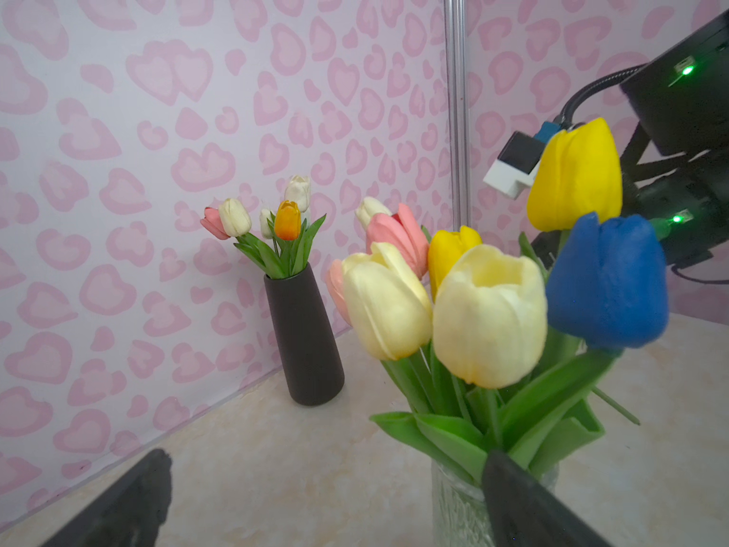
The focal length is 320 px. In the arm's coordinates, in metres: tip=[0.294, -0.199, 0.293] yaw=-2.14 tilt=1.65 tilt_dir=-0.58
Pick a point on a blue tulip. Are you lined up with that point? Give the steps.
Blue tulip: pixel (605, 284)
Where the gripper would land, going straight down: below the picture
Gap right in the picture ~ 0.102 m
Gap up in the picture ~ 0.028 m
Picture right, in the arm's axes = (cos(yaw), sin(yaw)) = (cos(-2.14), sin(-2.14)) = (-0.539, -0.842)
Picture up, in the arm's axes = (-sin(yaw), cos(yaw)) = (0.842, -0.539)
Move = gap right * picture right + gap up * picture up = 0.102 * (-0.539, -0.842) + 0.028 * (0.842, -0.539) = (-0.031, -0.101) m
New position = tip + move = (0.294, -0.199) + (-0.031, -0.101) = (0.263, -0.300) m
Length of the move = sqrt((-0.031)**2 + (-0.101)**2) = 0.106 m
Lined up (within 0.02 m)? 0.106 >= 0.02, so no
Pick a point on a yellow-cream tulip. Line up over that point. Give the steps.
Yellow-cream tulip: pixel (491, 304)
Where the gripper would land, going straight down: below the picture
Gap right in the picture ~ 0.056 m
Gap up in the picture ~ 0.012 m
Picture right, in the arm's axes = (cos(yaw), sin(yaw)) = (cos(-2.14), sin(-2.14)) = (-0.539, -0.842)
Picture up, in the arm's axes = (-sin(yaw), cos(yaw)) = (0.842, -0.539)
Move = gap right * picture right + gap up * picture up = 0.056 * (-0.539, -0.842) + 0.012 * (0.842, -0.539) = (-0.020, -0.054) m
New position = tip + move = (0.294, -0.199) + (-0.020, -0.054) = (0.274, -0.253) m
Length of the move = sqrt((-0.020)**2 + (-0.054)**2) = 0.058 m
Already lined up (within 0.02 m)? 0.058 >= 0.02, so no
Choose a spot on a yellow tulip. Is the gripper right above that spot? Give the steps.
Yellow tulip: pixel (577, 187)
Where the gripper would land, going straight down: below the picture
Gap right in the picture ~ 0.118 m
Gap up in the picture ~ 0.066 m
Picture right, in the arm's axes = (cos(yaw), sin(yaw)) = (cos(-2.14), sin(-2.14)) = (-0.539, -0.842)
Picture up, in the arm's axes = (-sin(yaw), cos(yaw)) = (0.842, -0.539)
Move = gap right * picture right + gap up * picture up = 0.118 * (-0.539, -0.842) + 0.066 * (0.842, -0.539) = (-0.008, -0.135) m
New position = tip + move = (0.294, -0.199) + (-0.008, -0.135) = (0.286, -0.334) m
Length of the move = sqrt((-0.008)**2 + (-0.135)**2) = 0.135 m
Lined up (within 0.02 m)? 0.135 >= 0.02, so no
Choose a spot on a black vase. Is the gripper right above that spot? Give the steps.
Black vase: pixel (311, 359)
Where the gripper would land, going straight down: below the picture
Gap right in the picture ~ -0.052 m
Gap up in the picture ~ 0.344 m
Picture right, in the arm's axes = (cos(yaw), sin(yaw)) = (cos(-2.14), sin(-2.14)) = (-0.539, -0.842)
Picture up, in the arm's axes = (-sin(yaw), cos(yaw)) = (0.842, -0.539)
Move = gap right * picture right + gap up * picture up = -0.052 * (-0.539, -0.842) + 0.344 * (0.842, -0.539) = (0.318, -0.142) m
New position = tip + move = (0.294, -0.199) + (0.318, -0.142) = (0.612, -0.341) m
Length of the move = sqrt(0.318**2 + (-0.142)**2) = 0.348 m
Lined up (within 0.02 m)? 0.348 >= 0.02, so no
